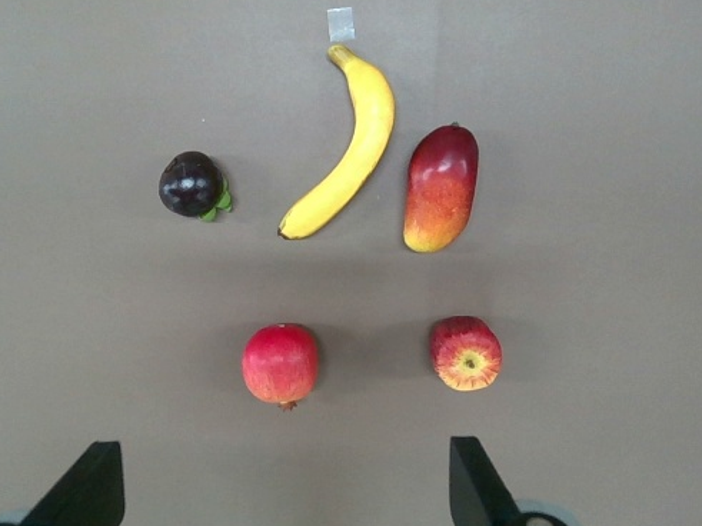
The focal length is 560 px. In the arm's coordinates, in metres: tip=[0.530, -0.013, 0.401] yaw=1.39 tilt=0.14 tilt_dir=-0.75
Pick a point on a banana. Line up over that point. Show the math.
Banana: pixel (322, 203)
Where the gripper would land: (344, 220)
Error right in the picture: about -0.019 m
Error up in the picture: about 0.023 m
Picture right, in the arm's axes = (cos(yaw), sin(yaw)) = (cos(1.39), sin(1.39)) = (0.180, 0.984)
Picture up, in the arm's axes = (-sin(yaw), cos(yaw)) = (-0.984, 0.180)
Move = error right * picture right + error up * picture up = -0.019 * (0.180, 0.984) + 0.023 * (-0.984, 0.180) = (-0.026, -0.015) m
New position = tip + move = (0.530, -0.013) + (-0.026, -0.015) = (0.504, -0.028) m
Distance to move = sqrt((-0.026)^2 + (-0.015)^2) = 0.030 m
Already lined up (within 0.02 m)? 0.030 >= 0.02, so no
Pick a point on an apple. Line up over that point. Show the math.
Apple: pixel (465, 346)
Where the gripper would land: (344, 220)
Error right in the picture: about 0.115 m
Error up in the picture: about -0.110 m
Picture right, in the arm's axes = (cos(yaw), sin(yaw)) = (cos(1.39), sin(1.39)) = (0.180, 0.984)
Picture up, in the arm's axes = (-sin(yaw), cos(yaw)) = (-0.984, 0.180)
Move = error right * picture right + error up * picture up = 0.115 * (0.180, 0.984) + (-0.110) * (-0.984, 0.180) = (0.129, 0.093) m
New position = tip + move = (0.530, -0.013) + (0.129, 0.093) = (0.659, 0.080) m
Distance to move = sqrt(0.129^2 + 0.093^2) = 0.159 m
Already lined up (within 0.02 m)? 0.159 >= 0.02, so no
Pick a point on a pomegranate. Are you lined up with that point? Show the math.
Pomegranate: pixel (280, 360)
Where the gripper would land: (344, 220)
Error right in the picture: about -0.060 m
Error up in the picture: about -0.124 m
Picture right, in the arm's axes = (cos(yaw), sin(yaw)) = (cos(1.39), sin(1.39)) = (0.180, 0.984)
Picture up, in the arm's axes = (-sin(yaw), cos(yaw)) = (-0.984, 0.180)
Move = error right * picture right + error up * picture up = -0.060 * (0.180, 0.984) + (-0.124) * (-0.984, 0.180) = (0.111, -0.081) m
New position = tip + move = (0.530, -0.013) + (0.111, -0.081) = (0.641, -0.094) m
Distance to move = sqrt(0.111^2 + (-0.081)^2) = 0.137 m
Lined up (within 0.02 m)? 0.137 >= 0.02, so no
